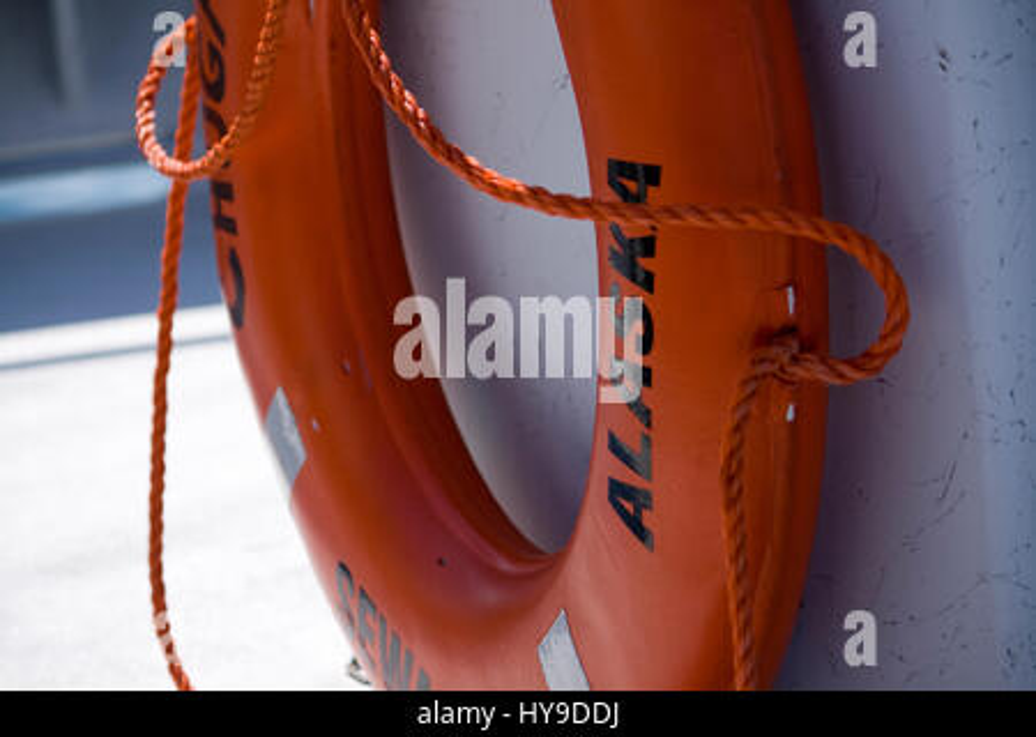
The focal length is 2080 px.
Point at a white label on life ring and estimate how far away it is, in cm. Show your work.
Location: (284, 438)
Endpoints: (277, 388), (291, 494)
Span in the image = sqrt((291 - 277)^2 + (494 - 388)^2) = 107 px
Physical span: about 6.5 cm
Depth = focal length * physical span / span in the image = 2080 * 6.5 / 107 = 126.4 cm
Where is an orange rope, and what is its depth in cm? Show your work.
Location: (166, 355)
Endpoints: (176, 682), (189, 24)
Span in the image = sqrt((189 - 176)^2 + (682 - 24)^2) = 658 px
Physical span: about 39.7 cm
Depth = focal length * physical span / span in the image = 2080 * 39.7 / 658 = 125.5 cm
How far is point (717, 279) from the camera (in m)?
0.966
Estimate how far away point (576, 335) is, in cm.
124.8
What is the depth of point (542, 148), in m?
1.224
